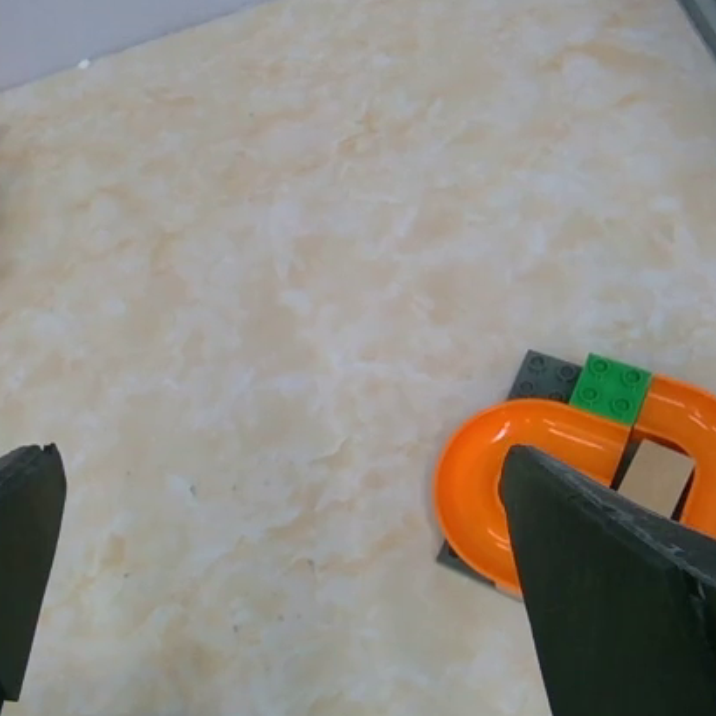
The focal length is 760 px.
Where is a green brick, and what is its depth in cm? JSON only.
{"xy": [612, 388], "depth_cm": 37.5}
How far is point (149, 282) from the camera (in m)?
0.519
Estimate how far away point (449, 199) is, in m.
0.486
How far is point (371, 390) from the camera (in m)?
0.441
